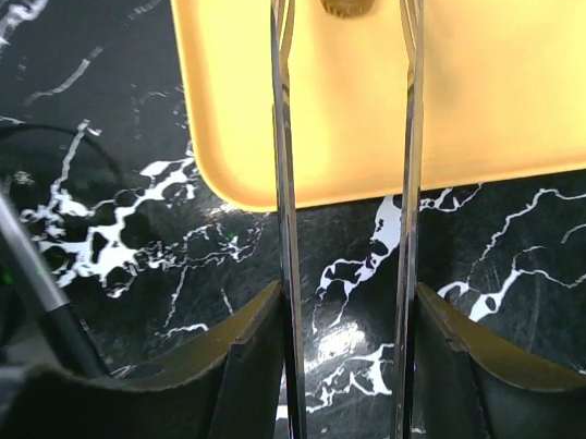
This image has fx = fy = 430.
**Question:** what's the side-to-side gap from the fingers to the yellow tray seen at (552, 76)
**Answer:** right by 10 centimeters

**Question:** Give me the depth of the yellow tray.
**Answer:** around 20 centimeters

